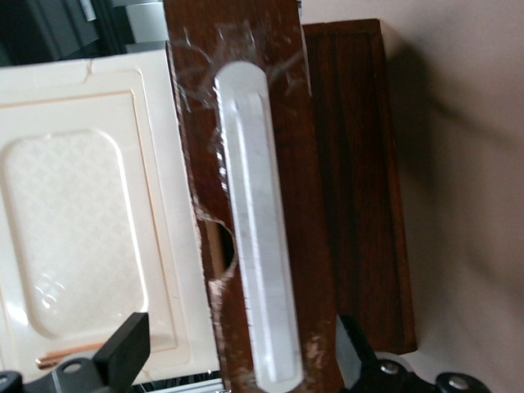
How far should the end effector advance along its axis to be level with the handle at (256, 230) (cm)? approximately 0.5 centimetres
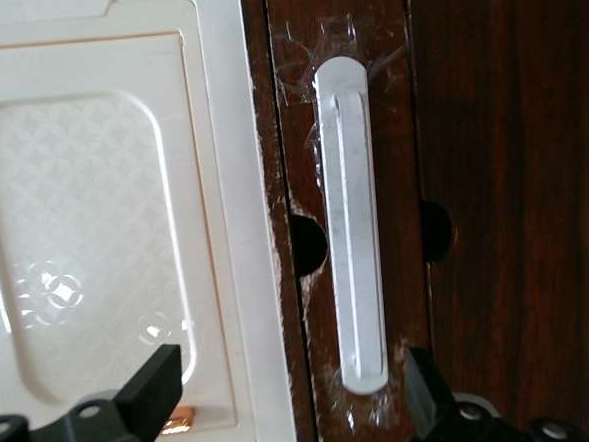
How far should the end effector advance along its axis to be level with the cream panelled drawer at (107, 203) (cm)? approximately 9.5 centimetres
